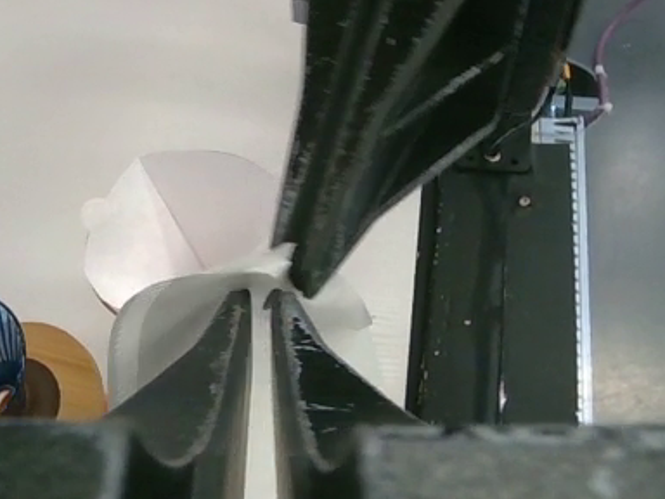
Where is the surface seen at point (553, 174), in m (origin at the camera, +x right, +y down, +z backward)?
(0.203, -0.070, -0.645)

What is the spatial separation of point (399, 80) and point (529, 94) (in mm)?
60

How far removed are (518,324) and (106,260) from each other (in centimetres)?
35.8

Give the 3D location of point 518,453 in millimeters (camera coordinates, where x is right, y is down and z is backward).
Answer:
(9, 10, -35)

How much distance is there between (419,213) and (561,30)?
0.47m

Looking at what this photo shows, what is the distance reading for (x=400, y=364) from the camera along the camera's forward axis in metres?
0.58

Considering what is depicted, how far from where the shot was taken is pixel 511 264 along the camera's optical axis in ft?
1.99

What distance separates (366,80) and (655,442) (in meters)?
0.12

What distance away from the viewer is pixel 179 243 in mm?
402

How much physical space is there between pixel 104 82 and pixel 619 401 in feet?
1.96

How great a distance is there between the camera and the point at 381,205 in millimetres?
172

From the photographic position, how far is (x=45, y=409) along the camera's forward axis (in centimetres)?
41.9

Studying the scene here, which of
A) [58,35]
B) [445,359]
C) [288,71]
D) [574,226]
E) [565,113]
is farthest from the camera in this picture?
[58,35]

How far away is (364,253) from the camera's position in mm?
624

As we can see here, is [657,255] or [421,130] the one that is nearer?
[421,130]

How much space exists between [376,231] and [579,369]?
0.674ft

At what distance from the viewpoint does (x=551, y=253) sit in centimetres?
60.8

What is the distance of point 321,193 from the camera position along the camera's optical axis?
0.15 metres

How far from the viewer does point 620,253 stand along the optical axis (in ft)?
1.99

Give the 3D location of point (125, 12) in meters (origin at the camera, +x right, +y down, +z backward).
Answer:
(-0.251, -0.287, -0.789)

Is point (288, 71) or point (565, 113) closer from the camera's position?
point (565, 113)

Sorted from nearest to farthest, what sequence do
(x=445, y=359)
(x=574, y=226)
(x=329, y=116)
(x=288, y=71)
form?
(x=329, y=116), (x=445, y=359), (x=574, y=226), (x=288, y=71)
